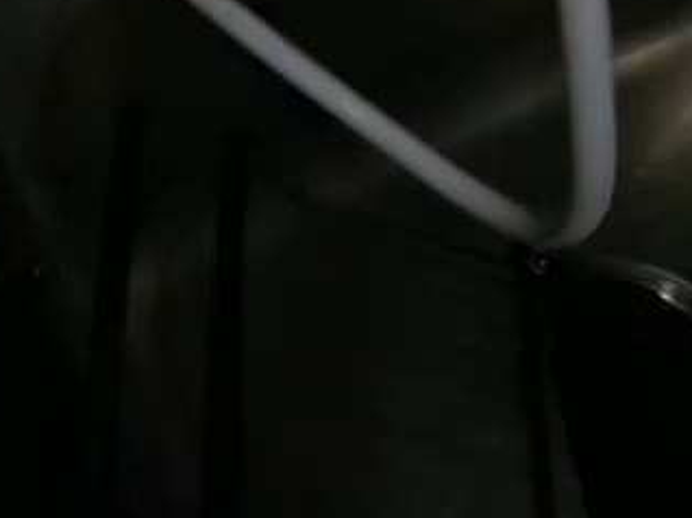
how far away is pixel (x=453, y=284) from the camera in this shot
46 centimetres
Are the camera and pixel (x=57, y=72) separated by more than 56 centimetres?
no
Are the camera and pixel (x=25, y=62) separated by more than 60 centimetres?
no
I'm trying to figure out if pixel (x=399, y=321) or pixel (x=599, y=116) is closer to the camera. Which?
pixel (x=599, y=116)
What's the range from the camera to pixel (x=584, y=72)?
25 centimetres
